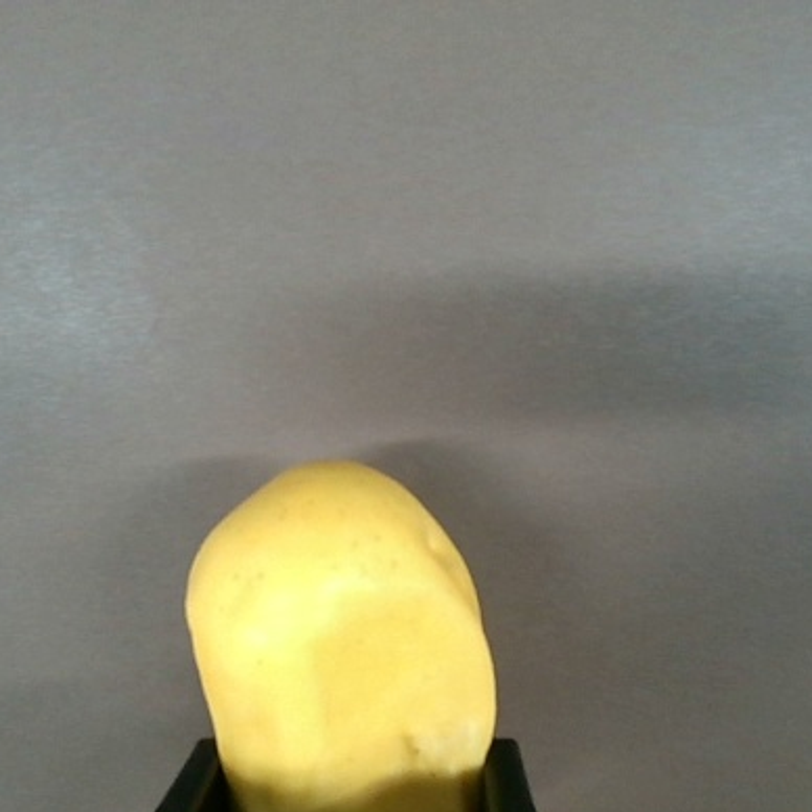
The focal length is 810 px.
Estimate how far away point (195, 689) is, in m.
0.189
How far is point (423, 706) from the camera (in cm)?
13.5
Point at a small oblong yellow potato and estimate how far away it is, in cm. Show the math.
Pixel: (333, 612)
Edges: (219, 741), (492, 679)
Span in the image = √((492 - 219)² + (741 - 679)²) = 280 px
Real span ≈ 4.8 cm
Depth = focal length · real span / span in the image = 810 · 4.8 / 280 = 13.9 cm
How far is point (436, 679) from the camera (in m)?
0.135
